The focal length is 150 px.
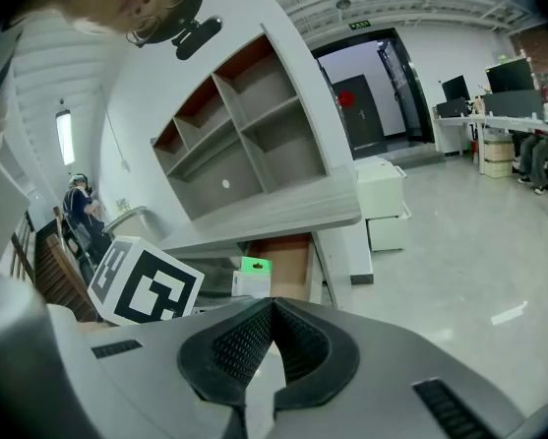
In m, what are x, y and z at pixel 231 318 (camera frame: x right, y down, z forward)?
(-0.024, 0.056, 0.073)

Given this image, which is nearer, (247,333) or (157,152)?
(247,333)

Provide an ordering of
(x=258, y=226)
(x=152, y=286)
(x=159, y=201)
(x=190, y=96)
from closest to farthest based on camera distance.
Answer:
(x=152, y=286), (x=258, y=226), (x=190, y=96), (x=159, y=201)

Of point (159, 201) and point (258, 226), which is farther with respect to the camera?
point (159, 201)

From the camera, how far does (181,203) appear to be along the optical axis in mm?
861

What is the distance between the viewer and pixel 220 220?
1.726ft

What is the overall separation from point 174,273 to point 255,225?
225 mm

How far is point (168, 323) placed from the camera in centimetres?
5.9

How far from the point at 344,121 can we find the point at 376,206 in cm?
417.3

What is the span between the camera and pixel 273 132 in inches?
22.66

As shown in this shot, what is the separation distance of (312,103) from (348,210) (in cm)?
48.6

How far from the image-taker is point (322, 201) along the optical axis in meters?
0.291

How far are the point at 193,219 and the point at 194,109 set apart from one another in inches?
25.31

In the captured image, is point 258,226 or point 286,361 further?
point 258,226

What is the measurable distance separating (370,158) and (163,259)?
1580 mm

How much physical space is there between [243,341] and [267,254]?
1.183ft

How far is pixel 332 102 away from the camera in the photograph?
17.49 inches

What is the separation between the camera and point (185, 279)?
0.369 ft

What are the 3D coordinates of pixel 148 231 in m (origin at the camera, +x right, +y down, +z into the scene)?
(-1.142, 0.106, 1.124)

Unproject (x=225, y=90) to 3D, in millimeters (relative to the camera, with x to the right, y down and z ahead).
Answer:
(-193, -511, 470)

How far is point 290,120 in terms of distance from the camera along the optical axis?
525 mm

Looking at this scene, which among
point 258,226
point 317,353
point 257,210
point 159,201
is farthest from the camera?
point 159,201

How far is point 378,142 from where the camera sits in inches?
136.76
